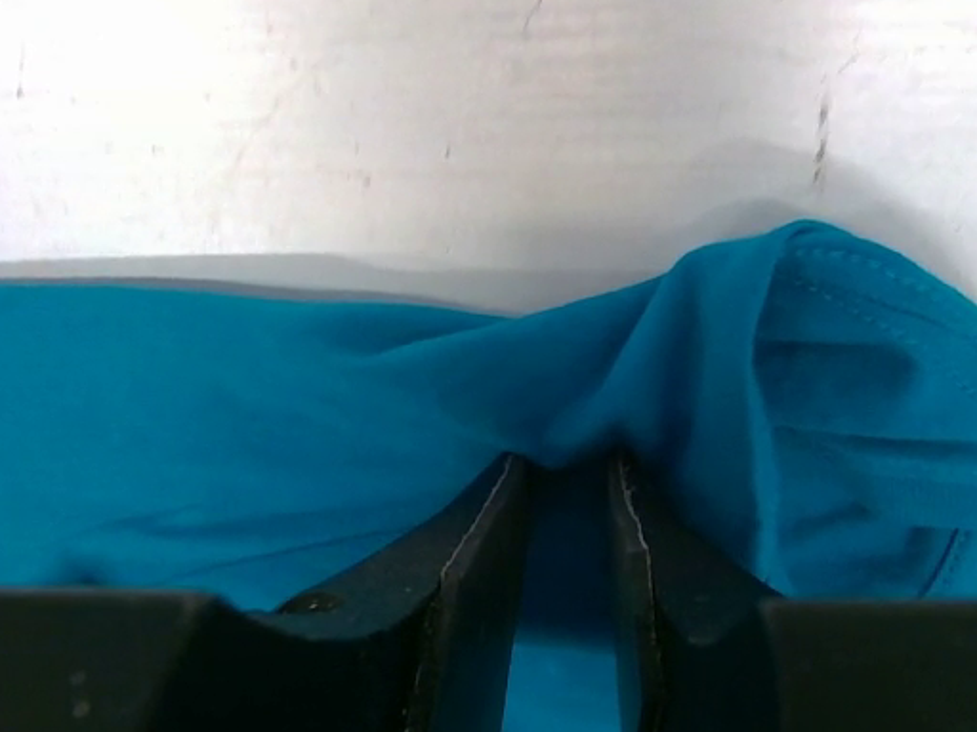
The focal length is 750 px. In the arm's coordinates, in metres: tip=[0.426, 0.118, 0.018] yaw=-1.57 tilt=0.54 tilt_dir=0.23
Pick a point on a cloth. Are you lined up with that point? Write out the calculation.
Cloth: pixel (831, 412)
Where the gripper would land: (568, 469)
Error right in the picture ≈ 0.048 m
Error up in the picture ≈ 0.018 m
Picture right, in the arm's axes = (cos(yaw), sin(yaw)) = (cos(-1.57), sin(-1.57)) = (0.001, -1.000)
Picture up, in the arm's axes = (-sin(yaw), cos(yaw)) = (1.000, 0.001)
Move = error right * picture right + error up * picture up = 0.048 * (0.001, -1.000) + 0.018 * (1.000, 0.001) = (0.018, -0.048) m
Target = tip + move = (0.426, 0.118) + (0.018, -0.048) = (0.444, 0.070) m
Distance to move = sqrt(0.018^2 + (-0.048)^2) = 0.051 m
Lined up (within 0.02 m)? 0.051 >= 0.02, so no
